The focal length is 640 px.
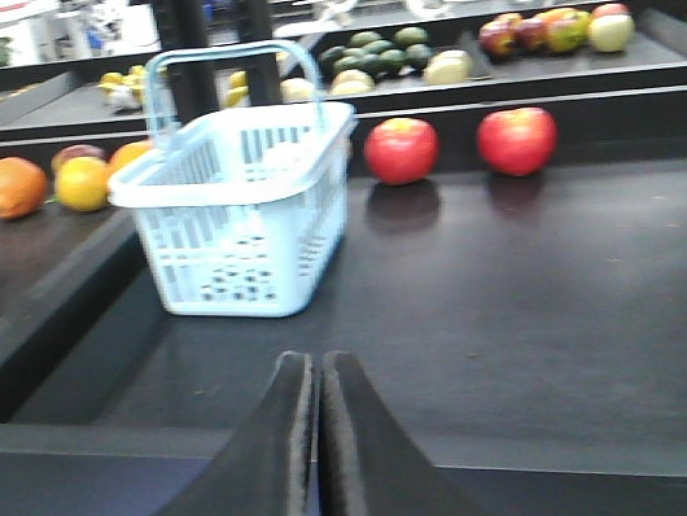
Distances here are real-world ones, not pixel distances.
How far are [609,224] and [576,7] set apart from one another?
1.113 meters

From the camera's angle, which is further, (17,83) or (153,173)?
(17,83)

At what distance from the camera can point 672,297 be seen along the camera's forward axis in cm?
60.0

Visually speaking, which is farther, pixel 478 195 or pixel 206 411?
pixel 478 195

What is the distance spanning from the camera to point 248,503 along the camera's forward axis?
0.231ft

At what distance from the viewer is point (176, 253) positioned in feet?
2.028

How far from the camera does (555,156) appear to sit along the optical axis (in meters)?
0.953

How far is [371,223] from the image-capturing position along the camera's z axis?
2.691 ft

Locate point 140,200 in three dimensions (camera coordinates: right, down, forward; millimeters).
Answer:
(-184, -52, 574)

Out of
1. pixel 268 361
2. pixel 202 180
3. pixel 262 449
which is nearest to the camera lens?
pixel 262 449

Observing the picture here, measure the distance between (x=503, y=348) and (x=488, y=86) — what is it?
63.6 centimetres

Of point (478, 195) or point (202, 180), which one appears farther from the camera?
point (478, 195)

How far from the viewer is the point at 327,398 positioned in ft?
0.339

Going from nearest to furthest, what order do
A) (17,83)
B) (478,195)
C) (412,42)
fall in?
(478,195), (412,42), (17,83)

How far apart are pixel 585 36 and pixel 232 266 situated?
123.0 cm

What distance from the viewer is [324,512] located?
11.2cm

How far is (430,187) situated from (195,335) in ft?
1.376

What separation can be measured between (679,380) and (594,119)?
22.07 inches

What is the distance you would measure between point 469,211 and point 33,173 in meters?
0.664

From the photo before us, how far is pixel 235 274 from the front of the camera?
61.8 centimetres

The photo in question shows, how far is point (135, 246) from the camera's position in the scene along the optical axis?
707 mm

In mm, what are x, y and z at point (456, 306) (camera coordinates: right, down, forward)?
(108, 47, 625)

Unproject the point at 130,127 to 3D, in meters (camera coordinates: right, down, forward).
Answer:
(-0.404, -0.246, 1.195)
